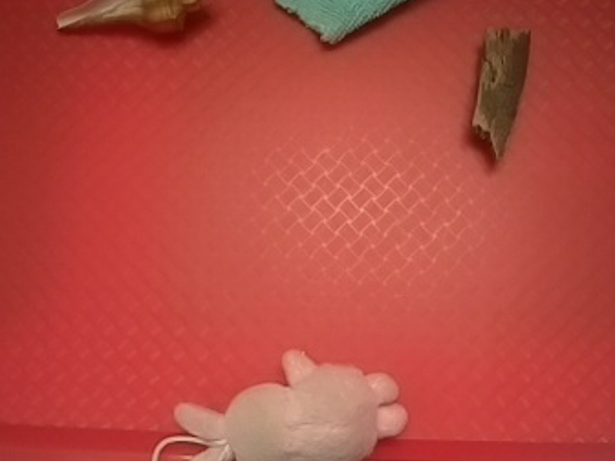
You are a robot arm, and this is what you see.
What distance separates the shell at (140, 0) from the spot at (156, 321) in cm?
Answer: 15.7 cm.
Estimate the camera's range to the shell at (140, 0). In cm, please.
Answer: 30.8 cm.
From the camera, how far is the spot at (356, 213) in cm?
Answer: 30.1 cm.
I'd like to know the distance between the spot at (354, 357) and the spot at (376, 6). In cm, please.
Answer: 17.4 cm.
